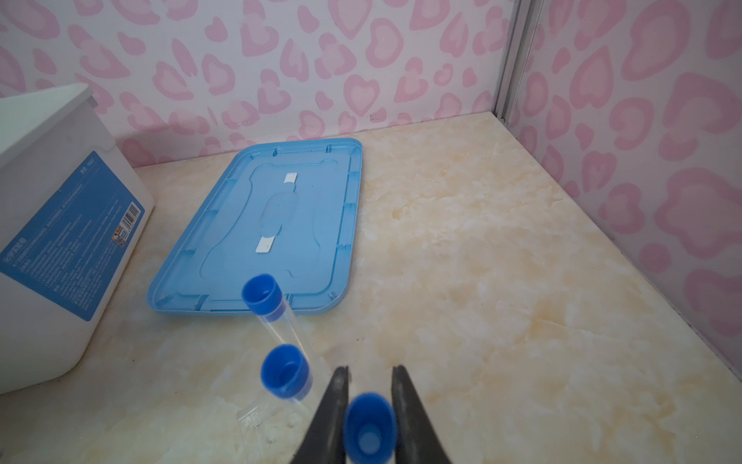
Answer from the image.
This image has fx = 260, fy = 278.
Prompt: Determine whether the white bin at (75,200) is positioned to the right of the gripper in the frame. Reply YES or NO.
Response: NO

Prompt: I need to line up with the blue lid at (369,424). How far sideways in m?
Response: 0.001 metres right

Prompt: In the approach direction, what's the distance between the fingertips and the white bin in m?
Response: 0.226 metres

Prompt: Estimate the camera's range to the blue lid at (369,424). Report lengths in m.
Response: 0.076 metres

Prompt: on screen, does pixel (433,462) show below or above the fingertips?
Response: below

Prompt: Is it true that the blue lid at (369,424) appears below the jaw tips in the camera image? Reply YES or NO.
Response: YES

